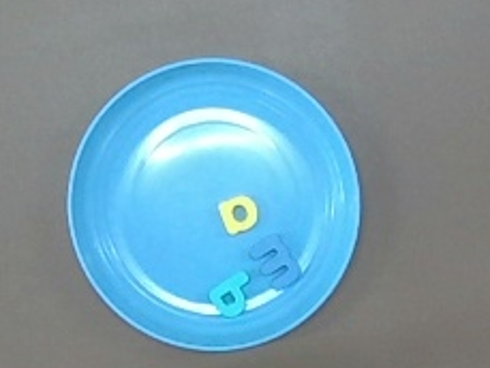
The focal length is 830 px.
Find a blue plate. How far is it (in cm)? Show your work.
Pixel: (163, 189)
Endpoints: (67, 205), (362, 205)
Apparent size = 362 − 67 = 295 px
Actual size ≈ 19.9 cm
Depth = focal length × actual size ÷ apparent size = 830 × 19.9 ÷ 295 = 56.0 cm
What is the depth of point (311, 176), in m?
0.574
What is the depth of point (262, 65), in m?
0.570
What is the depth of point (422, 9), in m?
0.567
